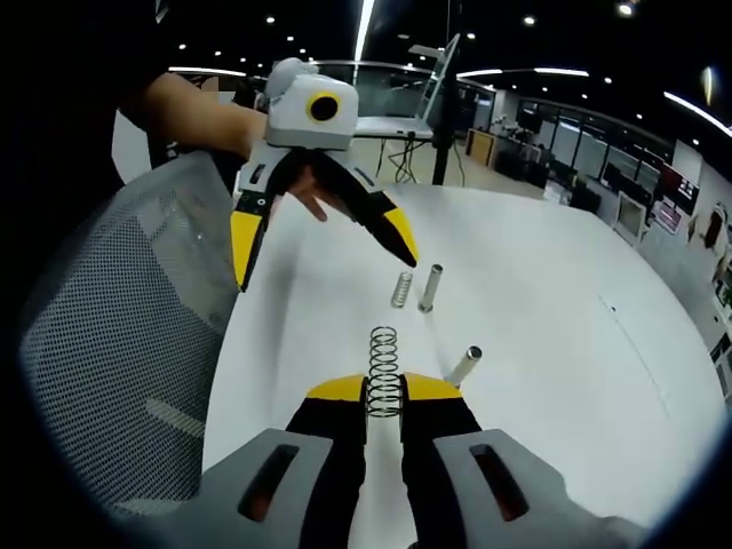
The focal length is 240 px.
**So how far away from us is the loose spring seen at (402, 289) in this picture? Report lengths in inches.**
11

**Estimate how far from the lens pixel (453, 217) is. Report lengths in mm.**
467

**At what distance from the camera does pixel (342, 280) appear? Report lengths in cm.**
29

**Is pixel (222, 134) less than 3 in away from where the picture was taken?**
No

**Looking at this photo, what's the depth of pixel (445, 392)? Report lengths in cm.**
8

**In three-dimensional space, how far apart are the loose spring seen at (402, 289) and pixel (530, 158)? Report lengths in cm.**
537

